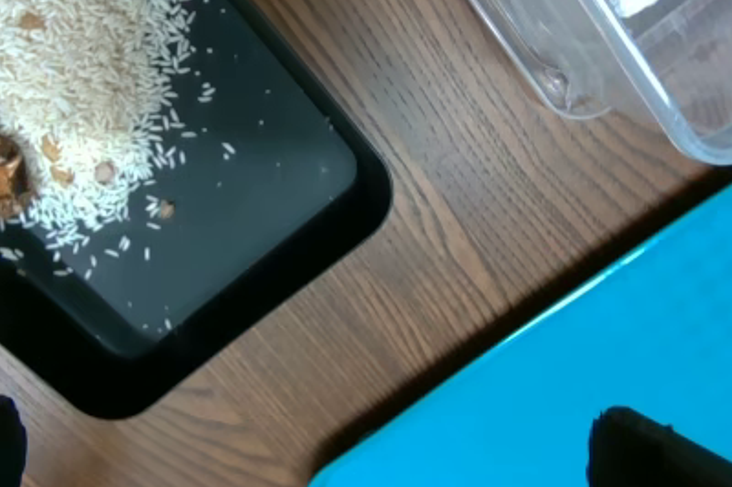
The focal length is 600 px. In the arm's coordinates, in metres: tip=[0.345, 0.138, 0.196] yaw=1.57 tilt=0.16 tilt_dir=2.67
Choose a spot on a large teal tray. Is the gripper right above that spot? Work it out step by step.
Large teal tray: pixel (723, 335)
Where the gripper would land: (279, 160)
Offset right in the picture ≈ 0.250 m
Offset up in the picture ≈ -0.102 m
Picture right, in the arm's axes = (cos(yaw), sin(yaw)) = (cos(1.57), sin(1.57)) = (0.001, 1.000)
Picture up, in the arm's axes = (-sin(yaw), cos(yaw)) = (-1.000, 0.001)
Move = offset right × picture right + offset up × picture up = 0.250 × (0.001, 1.000) + (-0.102) × (-1.000, 0.001) = (0.102, 0.250) m
Goal = tip + move = (0.345, 0.138) + (0.102, 0.250) = (0.447, 0.388) m
Length of the move = √(0.102² + 0.250²) = 0.270 m
Lined up (within 0.02 m)? 0.270 ≥ 0.02, so no
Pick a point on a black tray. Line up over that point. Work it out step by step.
Black tray: pixel (280, 207)
Where the gripper would land: (279, 160)
Offset right in the picture ≈ 0.000 m
Offset up in the picture ≈ -0.024 m
Picture right, in the arm's axes = (cos(yaw), sin(yaw)) = (cos(1.57), sin(1.57)) = (0.001, 1.000)
Picture up, in the arm's axes = (-sin(yaw), cos(yaw)) = (-1.000, 0.001)
Move = offset right × picture right + offset up × picture up = 0.000 × (0.001, 1.000) + (-0.024) × (-1.000, 0.001) = (0.024, 0.000) m
Goal = tip + move = (0.345, 0.138) + (0.024, 0.000) = (0.369, 0.138) m
Length of the move = √(0.024² + 0.000²) = 0.024 m
Lined up already (within 0.02 m)? 0.024 ≥ 0.02, so no
